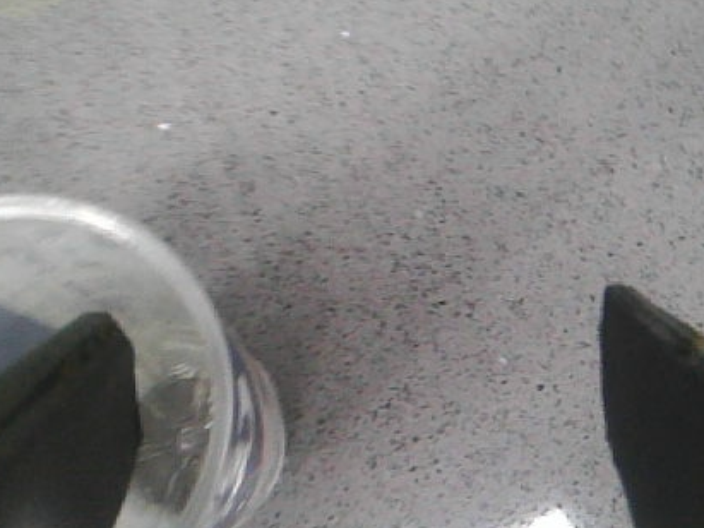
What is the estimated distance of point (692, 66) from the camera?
1.240 feet

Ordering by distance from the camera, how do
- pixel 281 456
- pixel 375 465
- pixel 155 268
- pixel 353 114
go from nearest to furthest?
pixel 155 268
pixel 281 456
pixel 375 465
pixel 353 114

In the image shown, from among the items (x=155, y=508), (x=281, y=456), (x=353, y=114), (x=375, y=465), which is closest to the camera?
(x=155, y=508)

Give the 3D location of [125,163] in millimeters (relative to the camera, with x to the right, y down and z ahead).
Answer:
(-96, -43, 360)

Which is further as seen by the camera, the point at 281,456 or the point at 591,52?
the point at 591,52

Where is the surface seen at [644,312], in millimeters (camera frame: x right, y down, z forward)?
(35, 6, 103)

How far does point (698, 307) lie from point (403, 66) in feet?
0.53

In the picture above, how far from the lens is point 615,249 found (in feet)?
1.18

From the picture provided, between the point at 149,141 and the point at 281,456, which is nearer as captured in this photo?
the point at 281,456

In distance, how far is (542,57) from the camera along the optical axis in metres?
0.38

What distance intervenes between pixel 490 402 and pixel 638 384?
0.829ft

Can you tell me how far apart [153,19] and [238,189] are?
90 mm

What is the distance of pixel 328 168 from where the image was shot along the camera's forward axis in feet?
1.19

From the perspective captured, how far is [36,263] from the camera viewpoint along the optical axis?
0.519 ft

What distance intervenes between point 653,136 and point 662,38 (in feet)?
0.16

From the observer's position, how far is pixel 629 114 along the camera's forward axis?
0.37 m

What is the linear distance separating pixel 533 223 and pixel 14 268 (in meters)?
0.25

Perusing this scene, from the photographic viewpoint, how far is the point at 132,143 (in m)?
0.36

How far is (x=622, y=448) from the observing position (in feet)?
0.35

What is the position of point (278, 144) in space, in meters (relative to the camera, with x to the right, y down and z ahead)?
(-0.032, -0.052, 0.364)

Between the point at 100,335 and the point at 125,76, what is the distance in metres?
0.28

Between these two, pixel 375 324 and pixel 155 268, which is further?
pixel 375 324

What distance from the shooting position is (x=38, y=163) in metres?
0.36
